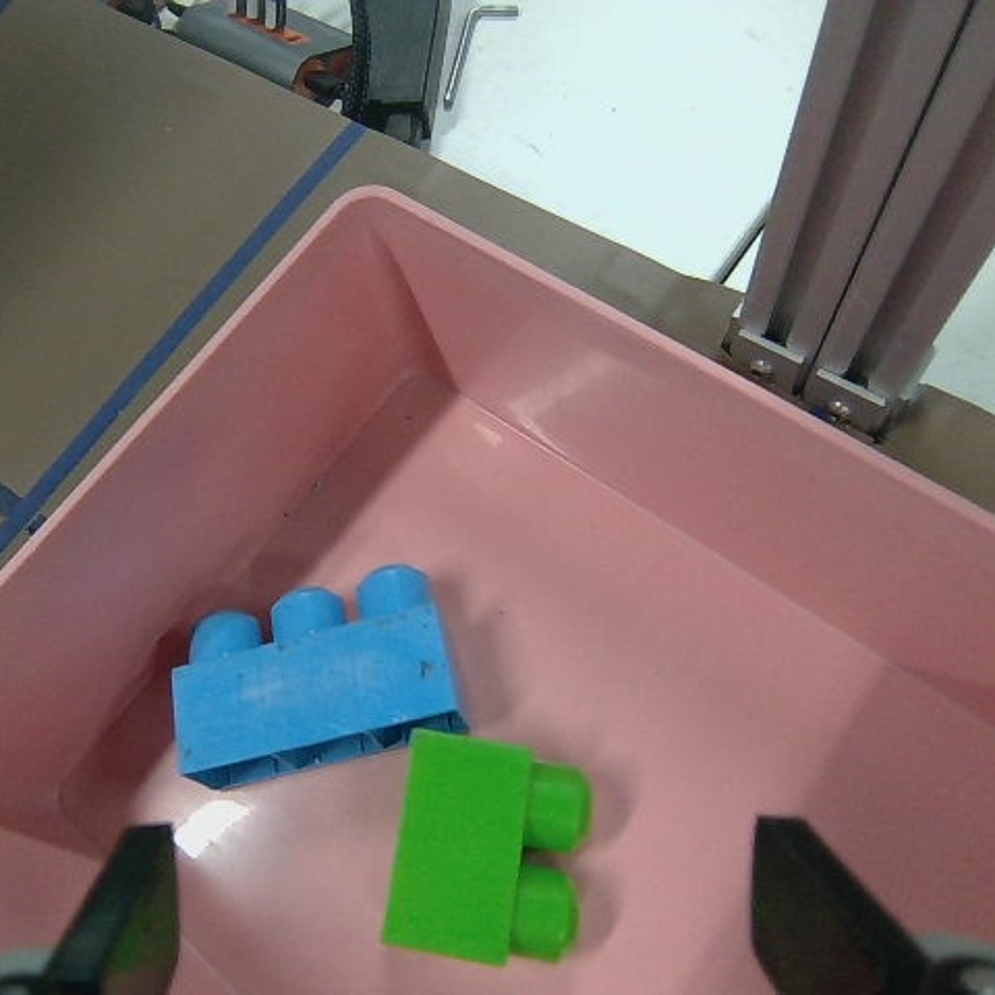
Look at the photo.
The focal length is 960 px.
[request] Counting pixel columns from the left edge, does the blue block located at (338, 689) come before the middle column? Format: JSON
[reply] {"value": "yes"}
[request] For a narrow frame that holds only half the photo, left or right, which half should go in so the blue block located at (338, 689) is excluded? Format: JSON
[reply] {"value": "right"}
